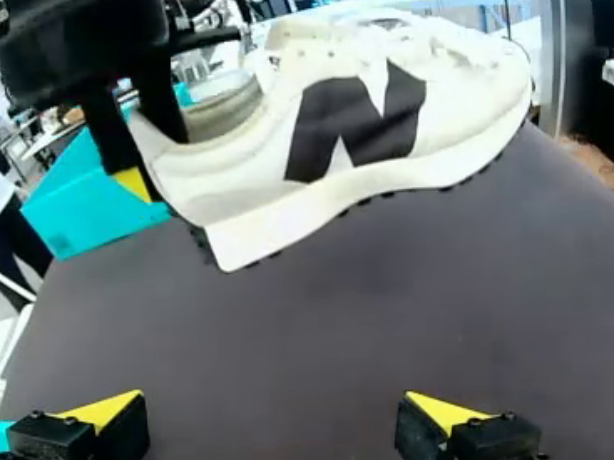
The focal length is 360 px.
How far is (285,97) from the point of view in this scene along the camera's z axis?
0.591ft

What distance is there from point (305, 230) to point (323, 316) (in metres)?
0.162

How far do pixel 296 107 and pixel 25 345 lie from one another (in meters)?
0.567

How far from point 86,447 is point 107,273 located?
1.715 feet

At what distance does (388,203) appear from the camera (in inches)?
18.44

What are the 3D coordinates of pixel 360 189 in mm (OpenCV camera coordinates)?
(34, -25, 219)

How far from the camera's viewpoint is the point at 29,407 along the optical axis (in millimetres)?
329

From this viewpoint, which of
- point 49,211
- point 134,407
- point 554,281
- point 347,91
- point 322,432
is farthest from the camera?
point 49,211

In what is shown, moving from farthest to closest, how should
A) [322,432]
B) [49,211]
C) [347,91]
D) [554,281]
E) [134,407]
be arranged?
1. [49,211]
2. [554,281]
3. [322,432]
4. [347,91]
5. [134,407]

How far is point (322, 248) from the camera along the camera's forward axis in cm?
43.3

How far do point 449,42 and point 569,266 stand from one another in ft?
0.952

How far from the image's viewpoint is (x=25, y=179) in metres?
3.916

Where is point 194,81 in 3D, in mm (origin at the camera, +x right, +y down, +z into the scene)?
(-829, -1162, 2457)

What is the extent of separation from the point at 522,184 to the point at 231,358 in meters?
0.446

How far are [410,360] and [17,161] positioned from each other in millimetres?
6179

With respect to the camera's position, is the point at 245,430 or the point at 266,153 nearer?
the point at 266,153

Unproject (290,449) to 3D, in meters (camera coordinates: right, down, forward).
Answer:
(-0.011, 0.185, 0.260)

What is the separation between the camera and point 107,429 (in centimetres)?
6.8

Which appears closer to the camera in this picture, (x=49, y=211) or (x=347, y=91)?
(x=347, y=91)

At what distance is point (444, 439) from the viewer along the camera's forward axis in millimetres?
74

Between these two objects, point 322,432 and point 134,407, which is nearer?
point 134,407

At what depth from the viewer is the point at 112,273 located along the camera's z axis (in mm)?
499

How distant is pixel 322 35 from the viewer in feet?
0.611
